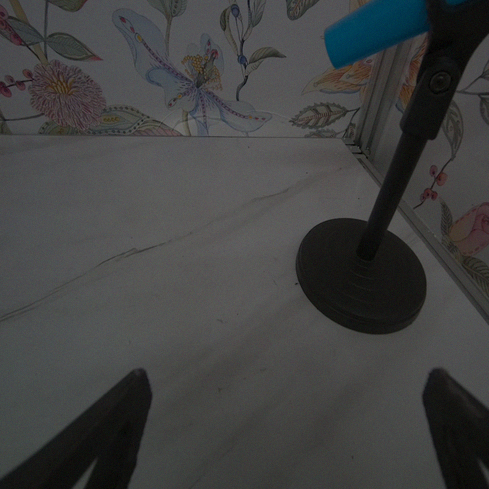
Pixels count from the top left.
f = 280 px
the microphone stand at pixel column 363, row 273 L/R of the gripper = Right.
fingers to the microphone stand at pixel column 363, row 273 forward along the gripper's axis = 13.4 centimetres.
